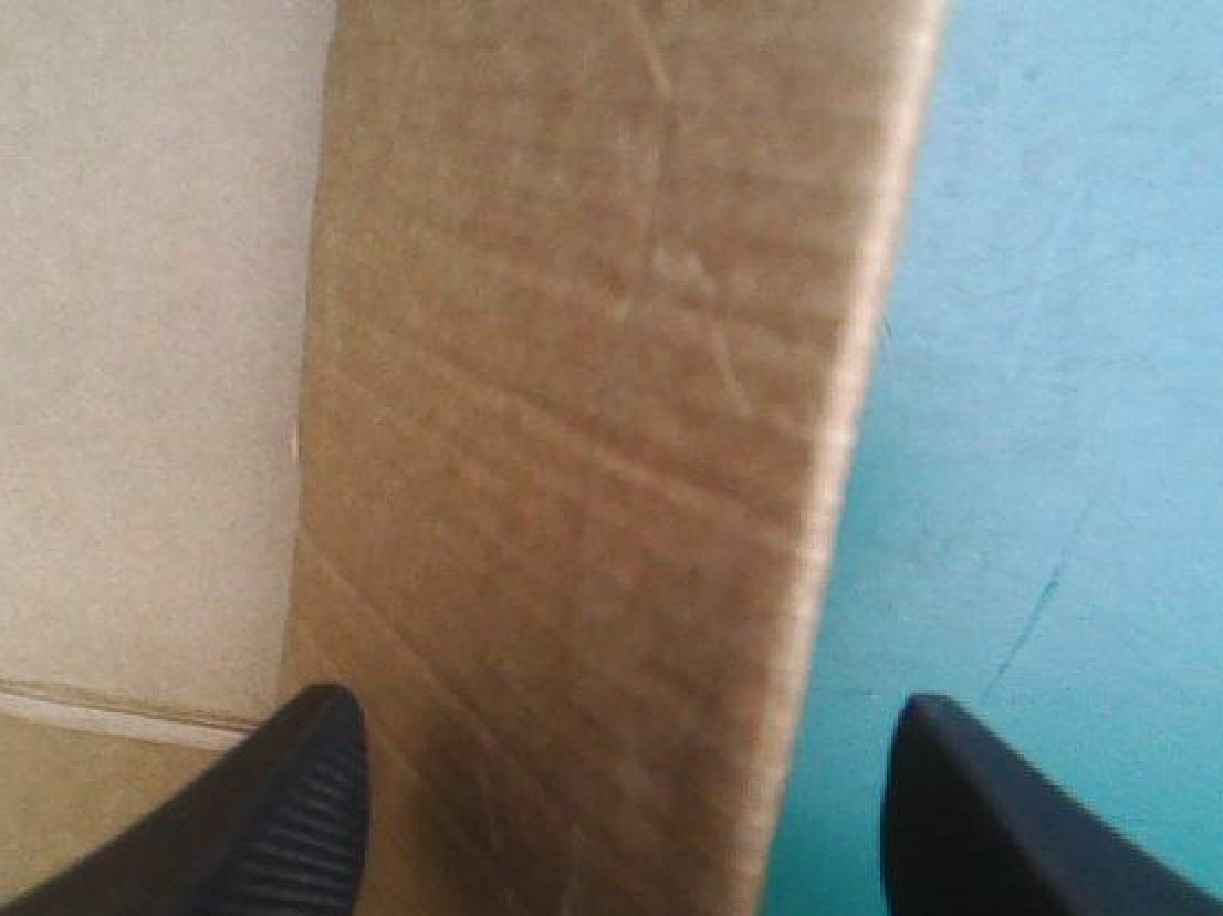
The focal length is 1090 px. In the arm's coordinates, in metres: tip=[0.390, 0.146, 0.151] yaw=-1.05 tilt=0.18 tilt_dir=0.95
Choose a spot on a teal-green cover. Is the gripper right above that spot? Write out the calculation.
Teal-green cover: at (1104, 399)
Going straight down, the gripper lands at: (650, 591)
Gap right in the image: about 0.071 m
Gap up in the image: about 0.035 m
Image right, in the arm's axes = (cos(yaw), sin(yaw)) = (cos(-1.05), sin(-1.05)) = (0.498, -0.867)
Image up, in the arm's axes = (-sin(yaw), cos(yaw)) = (0.867, 0.498)
Move = gap right * image right + gap up * image up = 0.071 * (0.498, -0.867) + 0.035 * (0.867, 0.498) = (0.066, -0.044) m
Target = tip + move = (0.390, 0.146) + (0.066, -0.044) = (0.456, 0.102) m
Distance to move = sqrt(0.066^2 + (-0.044)^2) = 0.079 m
Lined up (within 0.02 m)? 0.079 >= 0.02, so no
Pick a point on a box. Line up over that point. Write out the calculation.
Box: at (598, 399)
Going straight down, the gripper lands at: (650, 591)
Gap right in the image: about -0.003 m
Gap up in the image: about 0.043 m
Image right, in the arm's axes = (cos(yaw), sin(yaw)) = (cos(-1.05), sin(-1.05)) = (0.498, -0.867)
Image up, in the arm's axes = (-sin(yaw), cos(yaw)) = (0.867, 0.498)
Move = gap right * image right + gap up * image up = -0.003 * (0.498, -0.867) + 0.043 * (0.867, 0.498) = (0.036, 0.024) m
Target = tip + move = (0.390, 0.146) + (0.036, 0.024) = (0.426, 0.170) m
Distance to move = sqrt(0.036^2 + 0.024^2) = 0.043 m
Lined up before the move (within 0.02 m)? 0.043 >= 0.02, so no
